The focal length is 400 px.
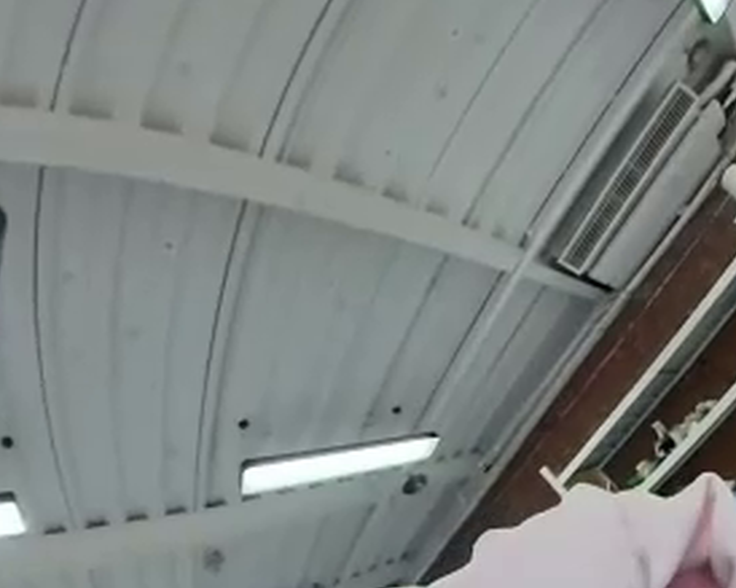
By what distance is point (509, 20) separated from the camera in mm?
1712

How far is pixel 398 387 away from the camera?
2.934 meters

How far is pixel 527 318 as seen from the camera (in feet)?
10.061

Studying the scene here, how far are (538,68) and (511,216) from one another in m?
0.867

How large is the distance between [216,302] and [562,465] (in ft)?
9.468

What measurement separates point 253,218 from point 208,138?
391 millimetres

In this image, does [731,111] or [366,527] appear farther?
[366,527]

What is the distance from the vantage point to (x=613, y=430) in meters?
2.292

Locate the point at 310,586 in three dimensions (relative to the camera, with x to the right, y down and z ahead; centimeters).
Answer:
(-89.3, 319.1, 405.4)

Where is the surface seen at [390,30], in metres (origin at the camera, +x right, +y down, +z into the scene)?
(0.025, -1.066, 1.628)

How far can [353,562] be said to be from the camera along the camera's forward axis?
4.238m

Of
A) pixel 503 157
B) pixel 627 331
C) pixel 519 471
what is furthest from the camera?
pixel 519 471

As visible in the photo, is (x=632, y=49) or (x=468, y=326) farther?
(x=468, y=326)

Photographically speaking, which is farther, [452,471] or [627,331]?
[452,471]

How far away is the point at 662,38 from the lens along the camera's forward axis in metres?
1.938

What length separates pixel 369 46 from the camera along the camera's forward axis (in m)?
1.643

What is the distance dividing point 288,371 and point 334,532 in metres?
2.226

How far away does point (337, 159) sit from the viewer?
6.164 feet

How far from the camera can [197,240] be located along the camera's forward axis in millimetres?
1852

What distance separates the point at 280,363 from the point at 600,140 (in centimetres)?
217.6

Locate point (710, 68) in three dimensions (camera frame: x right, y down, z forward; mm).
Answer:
(2164, -1784, 2105)

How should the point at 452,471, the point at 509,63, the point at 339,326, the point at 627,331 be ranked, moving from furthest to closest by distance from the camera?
the point at 452,471 → the point at 627,331 → the point at 339,326 → the point at 509,63

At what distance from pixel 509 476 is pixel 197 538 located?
9.040 feet
